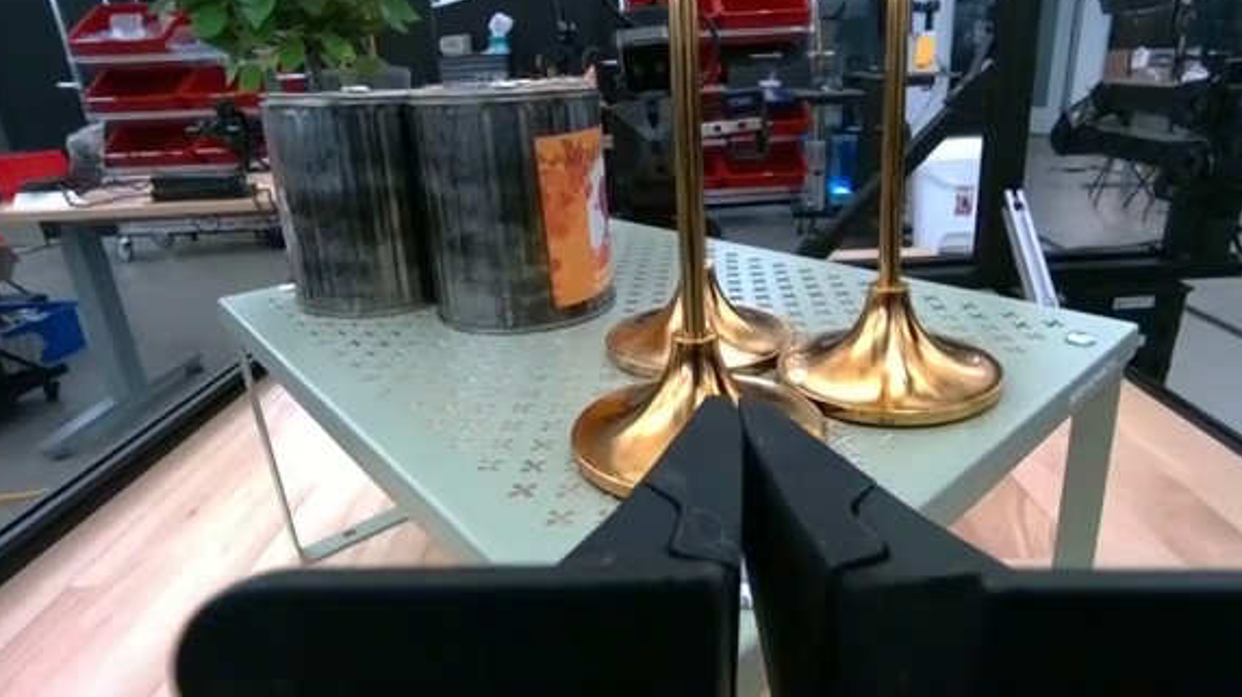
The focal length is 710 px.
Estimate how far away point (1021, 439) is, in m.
0.190
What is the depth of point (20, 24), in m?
4.449
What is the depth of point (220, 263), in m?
4.312
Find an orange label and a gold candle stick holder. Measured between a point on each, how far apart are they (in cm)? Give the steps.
Orange label: pixel (569, 153), depth ≈ 26.4 cm
Gold candle stick holder: pixel (889, 374), depth ≈ 19.8 cm
Offset across the image ≈ 12.6 cm
Depth offset = 26.4 − 19.8 = 6.6 cm
Straight-line distance = √(offset across the image² + depth offset²) = √(12.6² + 6.6²) = 14.2 cm
